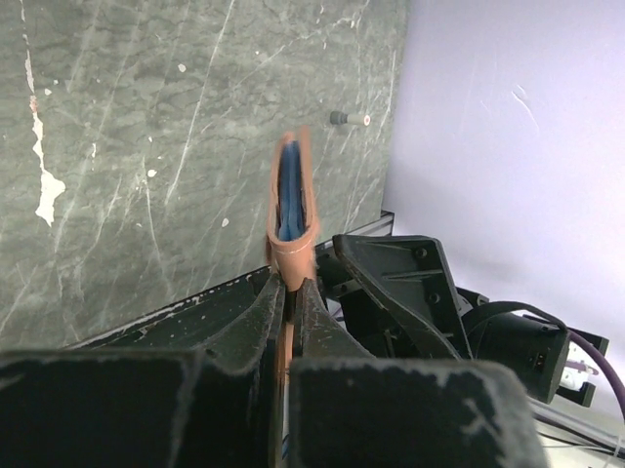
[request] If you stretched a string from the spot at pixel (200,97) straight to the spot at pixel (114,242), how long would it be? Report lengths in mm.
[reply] 151 mm or so.
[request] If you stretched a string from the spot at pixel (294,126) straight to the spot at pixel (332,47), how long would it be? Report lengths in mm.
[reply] 125 mm or so.
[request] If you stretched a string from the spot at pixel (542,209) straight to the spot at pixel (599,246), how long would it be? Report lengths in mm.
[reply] 104 mm or so.
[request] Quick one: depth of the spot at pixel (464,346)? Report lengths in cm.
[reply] Its depth is about 22.6 cm.
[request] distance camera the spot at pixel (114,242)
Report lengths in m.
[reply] It's 0.318 m away.
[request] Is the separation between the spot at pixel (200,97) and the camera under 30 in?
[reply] Yes.
